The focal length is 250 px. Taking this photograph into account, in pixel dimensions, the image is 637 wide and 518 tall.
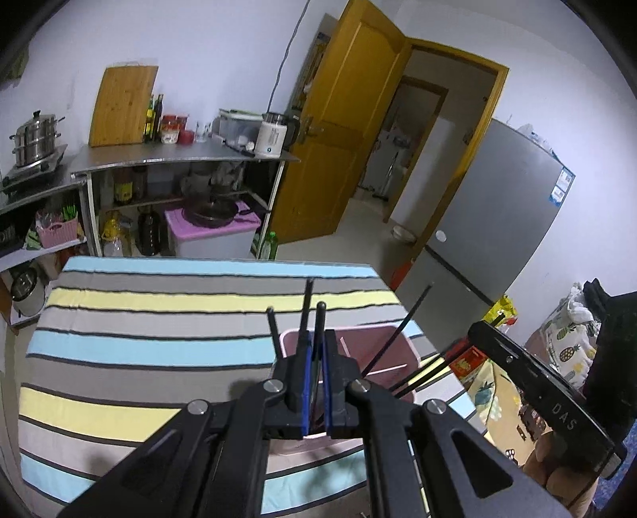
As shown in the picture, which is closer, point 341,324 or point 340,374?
point 340,374

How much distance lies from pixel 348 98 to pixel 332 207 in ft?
3.062

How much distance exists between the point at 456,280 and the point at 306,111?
123.8 cm

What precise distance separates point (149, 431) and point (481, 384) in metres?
1.199

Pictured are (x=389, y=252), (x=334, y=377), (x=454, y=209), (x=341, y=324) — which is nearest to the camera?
(x=334, y=377)

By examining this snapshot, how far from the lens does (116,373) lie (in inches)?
8.64

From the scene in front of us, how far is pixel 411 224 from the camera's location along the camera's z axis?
2.873 metres

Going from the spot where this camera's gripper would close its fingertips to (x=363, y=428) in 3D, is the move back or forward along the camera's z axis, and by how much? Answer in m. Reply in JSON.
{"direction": "back", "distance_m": 0.066}

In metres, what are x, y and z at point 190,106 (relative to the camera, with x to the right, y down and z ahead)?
(-0.704, -0.942, 1.008)

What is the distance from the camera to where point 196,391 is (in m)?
0.257

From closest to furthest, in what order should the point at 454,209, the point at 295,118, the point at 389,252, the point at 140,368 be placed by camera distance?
the point at 140,368 → the point at 454,209 → the point at 295,118 → the point at 389,252

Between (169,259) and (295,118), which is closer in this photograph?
(169,259)

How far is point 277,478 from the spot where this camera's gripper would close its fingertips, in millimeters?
217

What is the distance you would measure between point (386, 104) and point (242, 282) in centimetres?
188.0

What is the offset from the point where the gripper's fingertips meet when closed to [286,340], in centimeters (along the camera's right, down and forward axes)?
(-2.6, 2.5, 8.4)

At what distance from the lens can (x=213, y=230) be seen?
120.6 centimetres

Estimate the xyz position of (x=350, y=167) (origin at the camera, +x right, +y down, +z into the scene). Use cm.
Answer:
(28.3, -84.9, 182.4)

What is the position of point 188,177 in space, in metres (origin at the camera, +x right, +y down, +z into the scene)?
(-0.739, -0.560, 1.215)

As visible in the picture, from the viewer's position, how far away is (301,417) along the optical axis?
69 mm

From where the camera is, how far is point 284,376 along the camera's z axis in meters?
0.086

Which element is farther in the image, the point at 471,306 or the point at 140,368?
the point at 471,306

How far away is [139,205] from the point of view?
104.1 cm

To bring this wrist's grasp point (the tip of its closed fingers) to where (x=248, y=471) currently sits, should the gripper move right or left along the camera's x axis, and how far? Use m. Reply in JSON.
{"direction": "left", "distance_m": 0.016}

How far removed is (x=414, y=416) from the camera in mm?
66

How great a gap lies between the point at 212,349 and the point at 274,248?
1.297 metres

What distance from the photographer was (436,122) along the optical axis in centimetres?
223.4

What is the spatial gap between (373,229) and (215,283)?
101.15 inches
